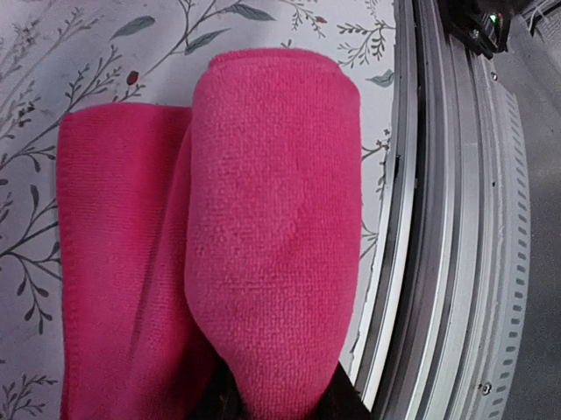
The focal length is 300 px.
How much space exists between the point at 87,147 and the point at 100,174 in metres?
0.012

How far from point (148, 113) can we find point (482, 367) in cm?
24.9

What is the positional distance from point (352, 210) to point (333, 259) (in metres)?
0.015

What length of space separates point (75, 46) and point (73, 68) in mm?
15

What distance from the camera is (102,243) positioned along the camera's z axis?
0.300 feet

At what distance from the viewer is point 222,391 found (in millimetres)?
61

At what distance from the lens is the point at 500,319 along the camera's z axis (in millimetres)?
167

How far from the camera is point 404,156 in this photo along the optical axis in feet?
0.605

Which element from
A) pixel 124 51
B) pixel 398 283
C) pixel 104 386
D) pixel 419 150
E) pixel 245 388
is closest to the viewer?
pixel 245 388

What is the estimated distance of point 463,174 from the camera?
0.588 ft

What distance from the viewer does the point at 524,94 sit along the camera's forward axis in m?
0.253

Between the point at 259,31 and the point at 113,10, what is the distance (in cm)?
8.5

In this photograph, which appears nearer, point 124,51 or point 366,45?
point 124,51

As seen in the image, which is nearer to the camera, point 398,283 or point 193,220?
point 193,220

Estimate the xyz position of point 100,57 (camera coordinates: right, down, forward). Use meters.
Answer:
(-0.088, -0.074, 0.118)

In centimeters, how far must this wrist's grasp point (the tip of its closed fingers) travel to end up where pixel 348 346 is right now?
5.1

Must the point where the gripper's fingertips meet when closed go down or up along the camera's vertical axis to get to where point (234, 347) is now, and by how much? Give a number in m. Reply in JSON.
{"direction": "up", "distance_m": 0.019}

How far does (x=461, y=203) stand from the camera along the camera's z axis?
17.3 cm

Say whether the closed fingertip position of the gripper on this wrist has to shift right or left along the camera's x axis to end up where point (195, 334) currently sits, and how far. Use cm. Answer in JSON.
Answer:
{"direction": "left", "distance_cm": 2.6}

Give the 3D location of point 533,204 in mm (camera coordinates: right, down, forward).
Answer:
(240, -1, 210)

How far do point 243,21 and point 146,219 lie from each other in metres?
0.124

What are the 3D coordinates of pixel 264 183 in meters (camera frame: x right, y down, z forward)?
(-0.003, -0.005, 0.067)

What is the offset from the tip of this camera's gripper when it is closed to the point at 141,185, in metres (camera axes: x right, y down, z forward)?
(-0.048, -0.059, 0.003)

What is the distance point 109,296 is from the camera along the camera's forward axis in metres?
0.089

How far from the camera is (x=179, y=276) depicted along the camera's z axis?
3.48 inches

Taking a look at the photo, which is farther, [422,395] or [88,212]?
[422,395]

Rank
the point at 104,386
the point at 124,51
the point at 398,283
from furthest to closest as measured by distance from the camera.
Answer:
the point at 398,283 > the point at 124,51 > the point at 104,386
